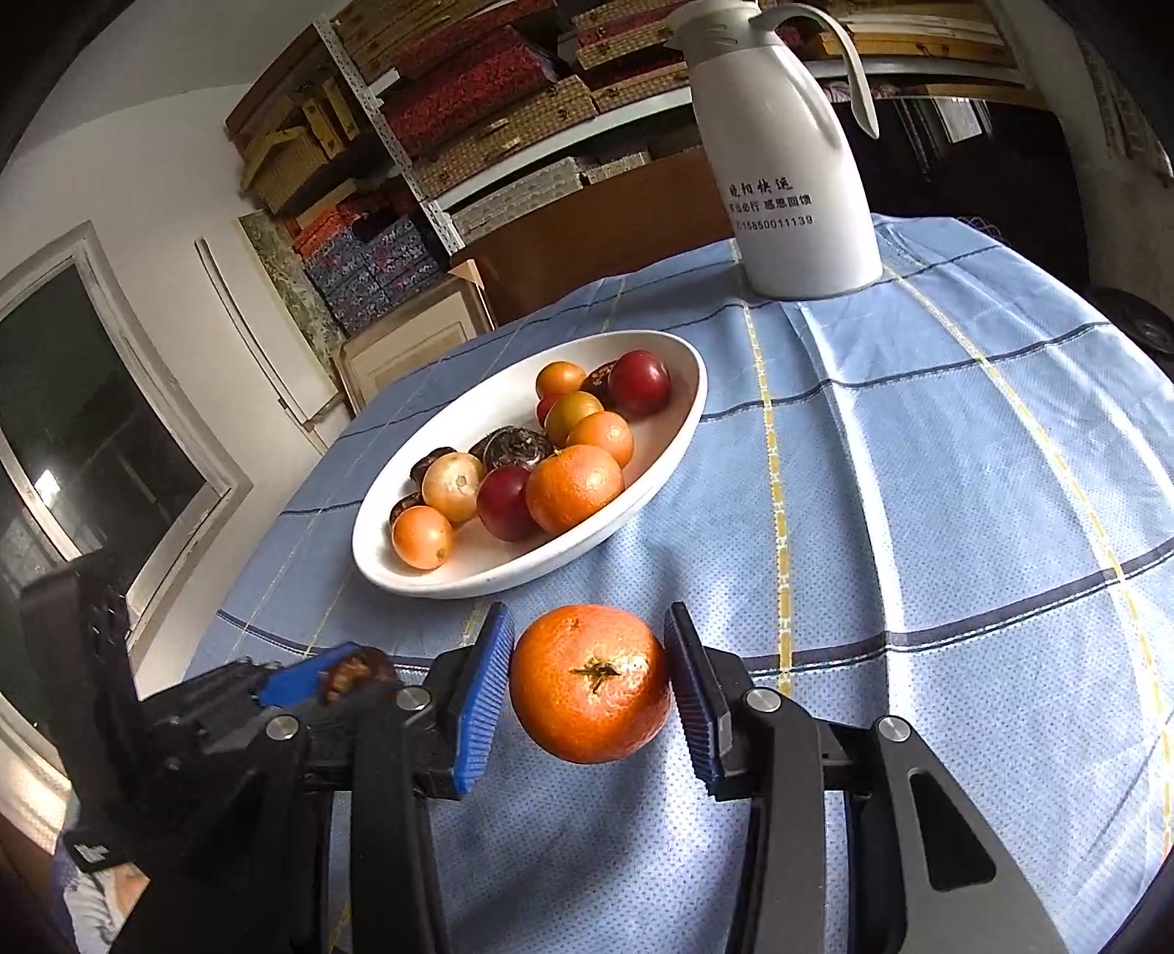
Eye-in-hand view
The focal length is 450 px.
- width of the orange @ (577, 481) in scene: 4.6 cm
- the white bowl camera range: 38.4 cm
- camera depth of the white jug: 25.7 cm
